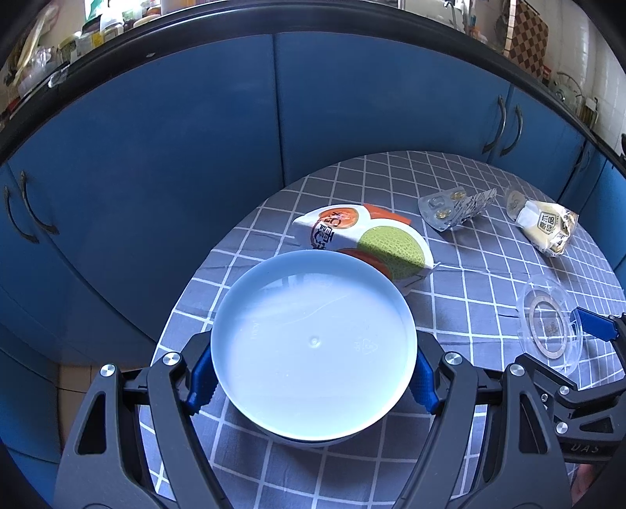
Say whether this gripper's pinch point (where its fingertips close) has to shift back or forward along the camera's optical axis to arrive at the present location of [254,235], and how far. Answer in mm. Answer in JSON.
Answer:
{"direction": "forward", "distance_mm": 42}

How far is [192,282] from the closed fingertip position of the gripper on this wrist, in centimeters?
8.2

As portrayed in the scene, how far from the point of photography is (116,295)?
319 mm

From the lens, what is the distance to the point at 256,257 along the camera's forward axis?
160 millimetres

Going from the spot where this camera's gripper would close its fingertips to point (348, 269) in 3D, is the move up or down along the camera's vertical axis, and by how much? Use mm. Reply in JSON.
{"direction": "up", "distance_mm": 28}

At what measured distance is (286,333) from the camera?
0.08m

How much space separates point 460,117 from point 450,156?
6.7 centimetres

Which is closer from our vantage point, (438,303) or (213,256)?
(438,303)

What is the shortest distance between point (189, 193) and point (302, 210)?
147 mm

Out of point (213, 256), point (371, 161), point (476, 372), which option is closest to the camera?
point (476, 372)

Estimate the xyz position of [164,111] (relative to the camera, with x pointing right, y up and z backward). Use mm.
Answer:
(-140, 134, -168)

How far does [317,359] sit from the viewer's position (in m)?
0.07

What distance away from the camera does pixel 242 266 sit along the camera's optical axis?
155 millimetres

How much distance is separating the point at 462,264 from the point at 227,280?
0.550 feet

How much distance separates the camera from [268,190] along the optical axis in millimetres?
277

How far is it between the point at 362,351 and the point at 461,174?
268 millimetres

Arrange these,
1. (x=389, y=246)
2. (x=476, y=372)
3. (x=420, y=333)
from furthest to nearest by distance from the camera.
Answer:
(x=389, y=246)
(x=420, y=333)
(x=476, y=372)

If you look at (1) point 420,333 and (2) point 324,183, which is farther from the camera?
(2) point 324,183

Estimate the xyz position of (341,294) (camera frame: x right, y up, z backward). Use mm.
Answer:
(11, -15, -85)

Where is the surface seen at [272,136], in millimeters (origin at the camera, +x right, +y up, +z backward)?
(-41, 120, -228)

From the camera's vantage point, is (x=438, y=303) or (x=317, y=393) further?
(x=438, y=303)

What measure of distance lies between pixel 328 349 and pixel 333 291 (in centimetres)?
2.1

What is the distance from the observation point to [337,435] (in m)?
0.05

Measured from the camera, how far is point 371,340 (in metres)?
0.07

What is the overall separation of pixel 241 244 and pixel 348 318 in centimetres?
11.1

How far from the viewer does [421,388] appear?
68 mm

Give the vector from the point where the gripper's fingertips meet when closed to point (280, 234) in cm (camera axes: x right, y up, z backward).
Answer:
(-2.3, 4.8, -4.3)
